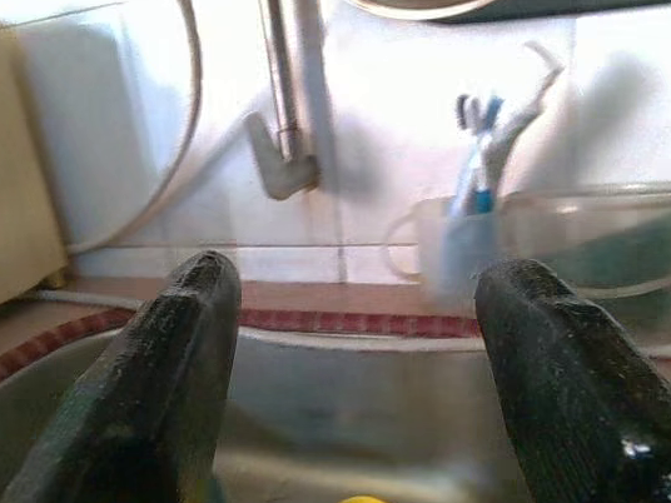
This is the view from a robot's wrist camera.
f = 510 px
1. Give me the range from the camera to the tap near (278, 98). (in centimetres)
40.9
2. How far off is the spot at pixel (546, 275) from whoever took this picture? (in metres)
0.090
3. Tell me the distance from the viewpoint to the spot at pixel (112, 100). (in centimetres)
49.2
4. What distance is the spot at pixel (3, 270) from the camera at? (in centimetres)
45.6
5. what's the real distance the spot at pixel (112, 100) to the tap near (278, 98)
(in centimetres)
19.5
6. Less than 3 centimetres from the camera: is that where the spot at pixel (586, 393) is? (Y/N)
N.
